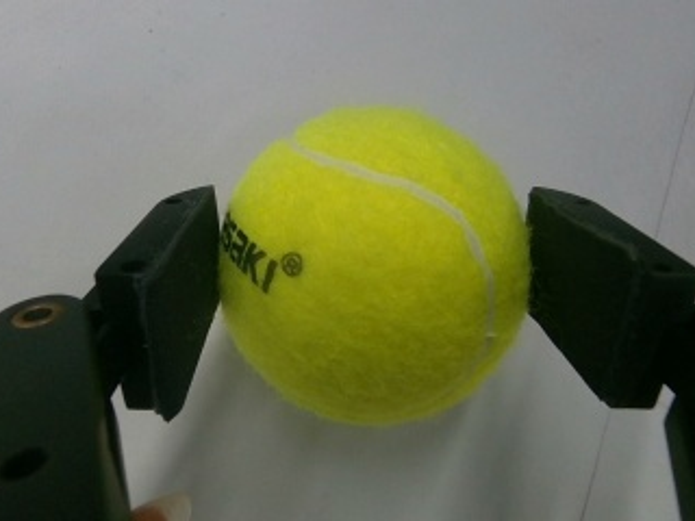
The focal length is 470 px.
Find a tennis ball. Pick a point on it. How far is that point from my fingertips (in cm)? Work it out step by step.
Where the fingertips would meet: pixel (361, 240), depth: about 10.8 cm
Tennis ball: pixel (374, 255), depth: about 6.7 cm
Forward = object depth - fingertip depth = 6.7 - 10.8 = -4.1 cm
Right of the fingertips: about 0.0 cm
Down from the fingertips: about 0.4 cm
Straight-line distance = sqrt(forward^2 + right^2 + down^2) = sqrt((-4.1)^2 + 0.0^2 + 0.4^2) = 4.1 cm
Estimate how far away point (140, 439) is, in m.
0.114
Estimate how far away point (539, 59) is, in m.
0.187
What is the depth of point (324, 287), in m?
0.067
